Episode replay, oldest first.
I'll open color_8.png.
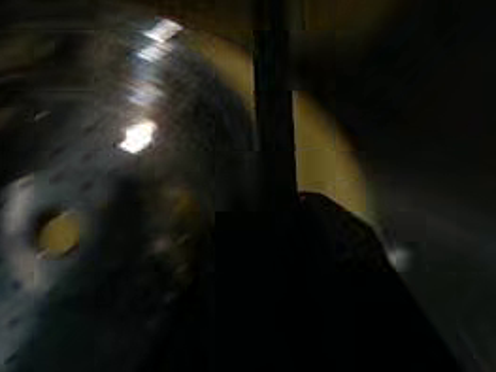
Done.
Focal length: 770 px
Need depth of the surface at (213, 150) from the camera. 31.9 cm
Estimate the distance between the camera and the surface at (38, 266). 30.1 cm
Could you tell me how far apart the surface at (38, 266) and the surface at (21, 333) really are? 2.7 cm
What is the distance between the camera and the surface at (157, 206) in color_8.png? 32.1 cm
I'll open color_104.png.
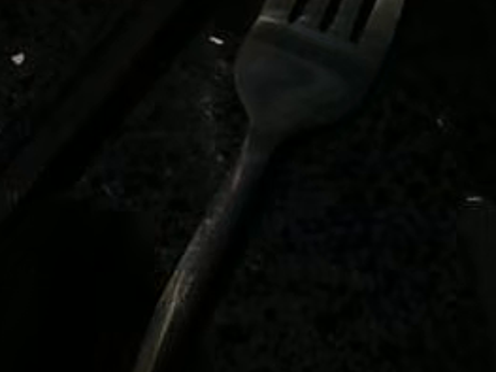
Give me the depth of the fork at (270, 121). 11.8 cm
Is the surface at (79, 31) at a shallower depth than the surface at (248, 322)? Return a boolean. false
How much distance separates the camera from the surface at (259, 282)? 11.0 cm
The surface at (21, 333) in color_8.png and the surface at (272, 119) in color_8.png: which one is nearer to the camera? the surface at (272, 119) in color_8.png
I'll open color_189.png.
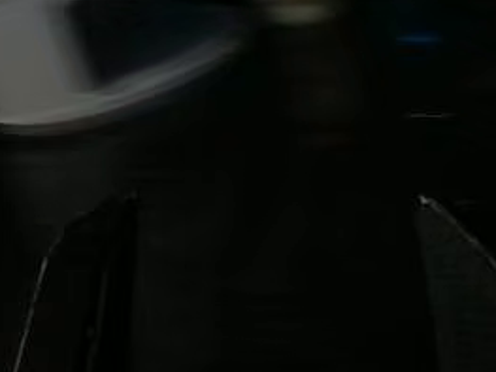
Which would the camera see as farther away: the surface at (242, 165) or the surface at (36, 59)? the surface at (36, 59)
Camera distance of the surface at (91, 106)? 52.8 cm
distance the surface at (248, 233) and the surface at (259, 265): 2.9 cm
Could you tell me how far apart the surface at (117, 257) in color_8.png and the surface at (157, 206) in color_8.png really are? 2.7 cm
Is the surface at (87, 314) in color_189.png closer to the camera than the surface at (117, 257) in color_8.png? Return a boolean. true
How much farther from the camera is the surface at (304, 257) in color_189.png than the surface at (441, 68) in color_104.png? 15.9 cm
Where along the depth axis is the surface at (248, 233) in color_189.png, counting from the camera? 32.8 cm
